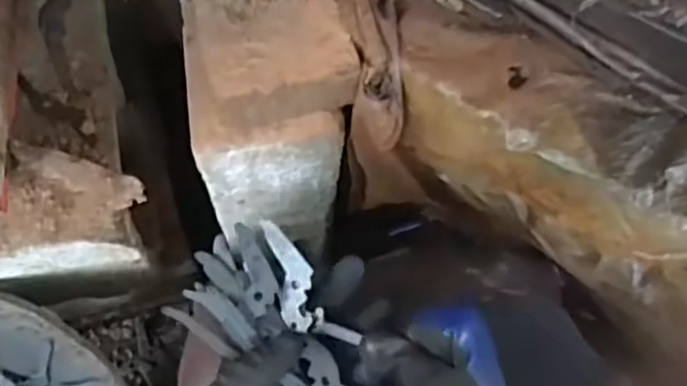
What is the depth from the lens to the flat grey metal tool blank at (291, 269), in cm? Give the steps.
Edge pixels: (274, 223), (299, 333)
Physical span parallel to the image plane ≈ 7.2 cm
Apparent span = √((299 - 274)² + (333 - 223)²) = 113 px
Focal length ≈ 670 px
Distance = focal length · physical span / apparent span = 670 · 7.2 / 113 = 42.7 cm
